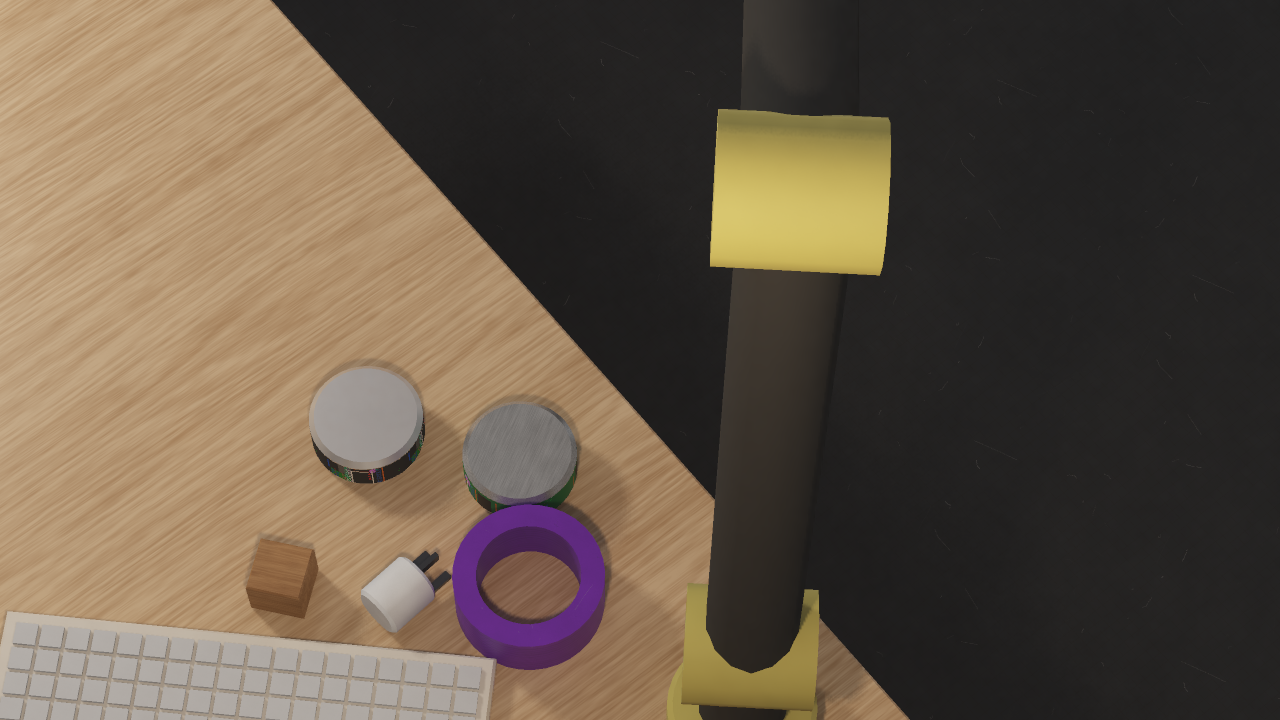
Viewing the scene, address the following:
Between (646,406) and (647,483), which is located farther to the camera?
(646,406)

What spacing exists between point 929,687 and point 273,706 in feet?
3.339

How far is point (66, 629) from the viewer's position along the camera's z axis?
84.49 inches

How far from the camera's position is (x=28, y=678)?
2.129 m

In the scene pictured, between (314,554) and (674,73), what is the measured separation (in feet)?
4.098

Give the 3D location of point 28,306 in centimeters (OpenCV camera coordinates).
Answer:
(-47.0, -4.1, 227.6)

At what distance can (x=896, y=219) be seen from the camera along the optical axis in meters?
3.204

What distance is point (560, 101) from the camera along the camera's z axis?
326.5 centimetres

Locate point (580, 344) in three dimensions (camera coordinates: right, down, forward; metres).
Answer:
(-0.063, -0.016, 3.134)

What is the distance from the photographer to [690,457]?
121.17 inches

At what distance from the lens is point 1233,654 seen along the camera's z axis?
2.989 metres

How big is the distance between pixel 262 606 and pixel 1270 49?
159.5cm

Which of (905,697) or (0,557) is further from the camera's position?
(905,697)

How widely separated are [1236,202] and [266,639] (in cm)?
146.2

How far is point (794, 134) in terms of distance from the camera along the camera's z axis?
1.509 meters

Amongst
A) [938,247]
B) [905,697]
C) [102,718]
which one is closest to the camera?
[102,718]

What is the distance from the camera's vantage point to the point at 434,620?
2167 millimetres
